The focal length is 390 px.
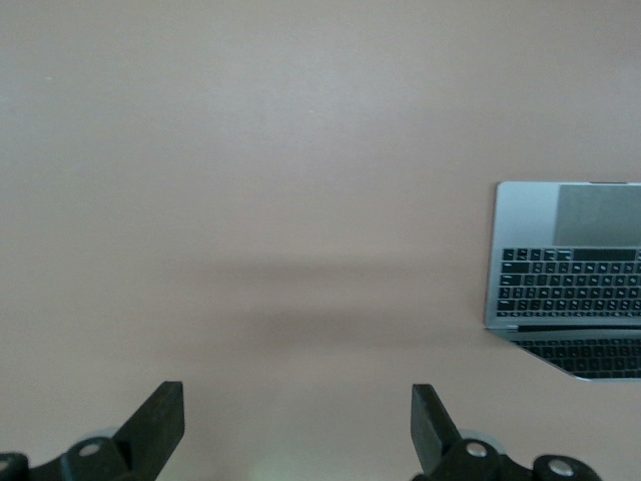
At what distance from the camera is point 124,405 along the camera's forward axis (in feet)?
1.867

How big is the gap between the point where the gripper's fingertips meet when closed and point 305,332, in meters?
0.395

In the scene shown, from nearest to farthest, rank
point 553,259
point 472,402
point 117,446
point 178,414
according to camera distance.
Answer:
point 117,446, point 178,414, point 553,259, point 472,402

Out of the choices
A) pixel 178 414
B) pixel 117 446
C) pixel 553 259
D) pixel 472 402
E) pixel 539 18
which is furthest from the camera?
pixel 472 402

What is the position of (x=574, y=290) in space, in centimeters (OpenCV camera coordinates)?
(35.7, 6.4, 54.8)

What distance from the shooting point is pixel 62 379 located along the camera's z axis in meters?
0.559

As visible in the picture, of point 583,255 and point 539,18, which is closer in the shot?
point 539,18

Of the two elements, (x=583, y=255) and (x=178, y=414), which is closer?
(x=178, y=414)

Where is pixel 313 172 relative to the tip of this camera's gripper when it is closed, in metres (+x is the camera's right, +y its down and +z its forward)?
(-0.002, -0.157, 0.348)

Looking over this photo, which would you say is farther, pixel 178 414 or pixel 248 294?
pixel 248 294

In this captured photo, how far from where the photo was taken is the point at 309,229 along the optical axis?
0.527 meters

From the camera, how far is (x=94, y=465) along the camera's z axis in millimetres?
97

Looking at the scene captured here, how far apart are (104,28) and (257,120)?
214 millimetres

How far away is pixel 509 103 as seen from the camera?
0.502 meters

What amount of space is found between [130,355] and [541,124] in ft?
2.131

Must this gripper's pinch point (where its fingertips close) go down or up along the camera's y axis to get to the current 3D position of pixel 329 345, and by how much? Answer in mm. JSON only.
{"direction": "down", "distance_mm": 82}

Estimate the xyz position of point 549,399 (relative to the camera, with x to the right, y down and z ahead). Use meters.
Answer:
(0.344, 0.235, 0.586)

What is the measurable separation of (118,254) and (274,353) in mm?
256

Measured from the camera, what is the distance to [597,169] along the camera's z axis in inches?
20.57

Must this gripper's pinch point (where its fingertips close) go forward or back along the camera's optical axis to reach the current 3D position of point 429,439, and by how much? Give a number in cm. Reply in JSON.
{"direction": "back", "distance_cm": 3.8}

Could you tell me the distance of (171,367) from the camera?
560 millimetres

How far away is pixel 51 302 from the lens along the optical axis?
0.536m

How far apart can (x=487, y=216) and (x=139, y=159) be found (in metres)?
0.470

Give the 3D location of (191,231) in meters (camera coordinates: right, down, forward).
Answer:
(-0.178, -0.018, 0.523)

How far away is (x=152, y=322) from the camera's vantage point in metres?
0.546

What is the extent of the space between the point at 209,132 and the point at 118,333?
0.310 m

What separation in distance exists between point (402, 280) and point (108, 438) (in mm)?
466
